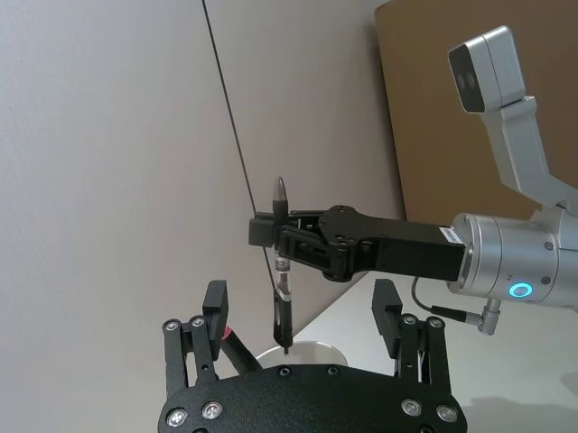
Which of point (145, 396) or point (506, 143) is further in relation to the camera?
point (145, 396)

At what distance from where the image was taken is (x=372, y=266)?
24.1 cm

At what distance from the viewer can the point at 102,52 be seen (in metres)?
0.351

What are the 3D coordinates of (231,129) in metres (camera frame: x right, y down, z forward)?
(-0.076, -0.119, 0.477)

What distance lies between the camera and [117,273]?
36.0cm

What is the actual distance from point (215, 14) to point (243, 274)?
344mm

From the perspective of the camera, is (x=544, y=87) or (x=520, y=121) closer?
(x=520, y=121)

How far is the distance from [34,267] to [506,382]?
475 mm

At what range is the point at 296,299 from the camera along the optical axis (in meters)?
0.570

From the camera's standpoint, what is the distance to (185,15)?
1.391 ft

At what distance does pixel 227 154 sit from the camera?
0.469 metres

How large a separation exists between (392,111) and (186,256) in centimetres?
56.8

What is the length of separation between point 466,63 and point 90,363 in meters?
0.396

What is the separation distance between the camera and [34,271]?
1.005ft

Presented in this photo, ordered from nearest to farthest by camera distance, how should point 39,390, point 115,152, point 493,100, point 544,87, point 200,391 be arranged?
point 200,391, point 493,100, point 39,390, point 115,152, point 544,87

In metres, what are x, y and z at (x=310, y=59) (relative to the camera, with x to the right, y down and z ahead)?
(0.038, -0.273, 0.606)

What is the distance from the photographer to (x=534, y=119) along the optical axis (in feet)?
0.676

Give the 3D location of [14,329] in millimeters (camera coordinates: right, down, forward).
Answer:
(-229, 94, 295)

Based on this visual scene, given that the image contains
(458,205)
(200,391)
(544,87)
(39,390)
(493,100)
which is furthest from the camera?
(458,205)

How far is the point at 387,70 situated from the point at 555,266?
63.8 cm

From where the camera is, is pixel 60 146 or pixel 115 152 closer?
pixel 60 146

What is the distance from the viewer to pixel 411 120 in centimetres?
74.8

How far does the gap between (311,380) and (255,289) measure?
0.391m
